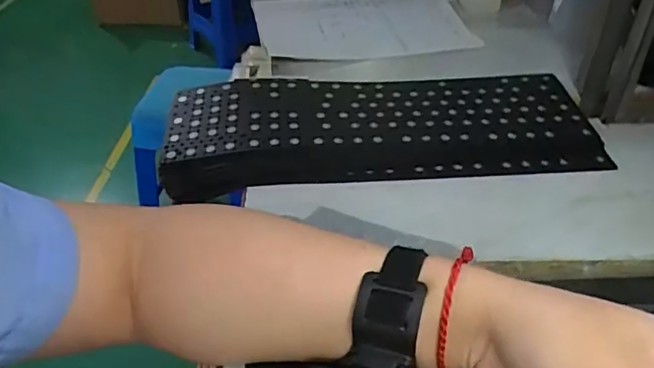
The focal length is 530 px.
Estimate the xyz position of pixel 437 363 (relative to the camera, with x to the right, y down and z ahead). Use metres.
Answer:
(0.060, 0.098, 0.290)

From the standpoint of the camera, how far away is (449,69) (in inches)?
27.74

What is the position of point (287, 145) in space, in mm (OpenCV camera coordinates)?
(-37, -37, 508)

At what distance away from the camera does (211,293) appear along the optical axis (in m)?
0.330

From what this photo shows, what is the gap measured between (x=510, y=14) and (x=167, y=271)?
741mm

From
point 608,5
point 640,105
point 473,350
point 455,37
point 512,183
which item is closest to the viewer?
point 473,350

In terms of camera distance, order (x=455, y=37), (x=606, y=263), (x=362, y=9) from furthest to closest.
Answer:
1. (x=362, y=9)
2. (x=455, y=37)
3. (x=606, y=263)

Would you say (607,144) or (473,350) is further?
(607,144)

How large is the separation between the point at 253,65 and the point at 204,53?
5.532 ft

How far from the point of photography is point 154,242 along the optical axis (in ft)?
1.068

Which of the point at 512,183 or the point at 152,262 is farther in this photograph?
the point at 512,183

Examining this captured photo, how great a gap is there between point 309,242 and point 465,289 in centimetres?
9.3

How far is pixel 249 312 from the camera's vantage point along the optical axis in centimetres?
32.7

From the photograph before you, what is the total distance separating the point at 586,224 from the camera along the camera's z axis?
1.481 ft

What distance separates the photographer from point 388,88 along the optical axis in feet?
1.959

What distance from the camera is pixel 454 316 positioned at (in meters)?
0.277

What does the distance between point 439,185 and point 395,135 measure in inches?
2.84

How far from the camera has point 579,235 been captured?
0.443 metres

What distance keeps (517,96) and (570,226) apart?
0.191m

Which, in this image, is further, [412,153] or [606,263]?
[412,153]

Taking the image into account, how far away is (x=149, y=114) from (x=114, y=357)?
639mm

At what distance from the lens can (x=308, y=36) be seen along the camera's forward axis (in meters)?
0.810

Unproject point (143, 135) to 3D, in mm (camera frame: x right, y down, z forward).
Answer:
(-411, -109, 1192)
